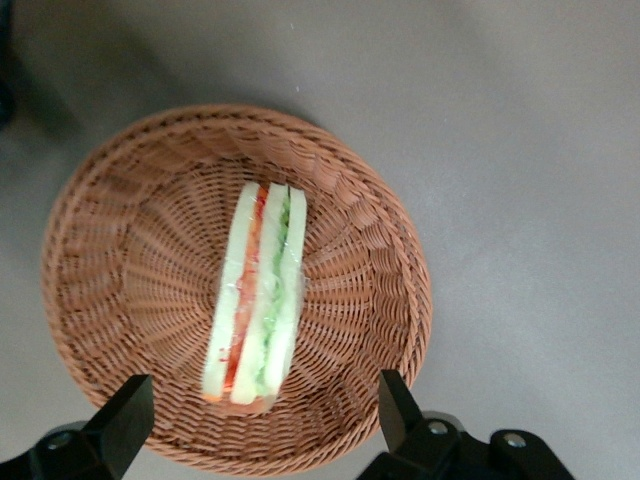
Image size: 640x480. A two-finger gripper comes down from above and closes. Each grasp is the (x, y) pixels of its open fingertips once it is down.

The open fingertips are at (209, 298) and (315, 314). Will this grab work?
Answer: Yes

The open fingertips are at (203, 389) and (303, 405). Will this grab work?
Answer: No

